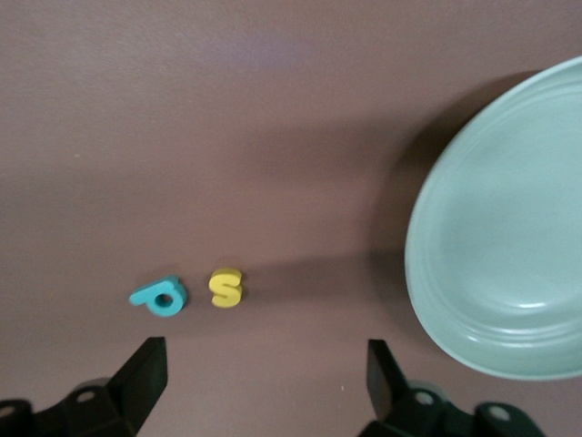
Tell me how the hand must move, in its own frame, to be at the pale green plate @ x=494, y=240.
13.8 centimetres right, 4.0 centimetres up, 5.9 centimetres forward.
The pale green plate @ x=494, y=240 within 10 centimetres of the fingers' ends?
No.
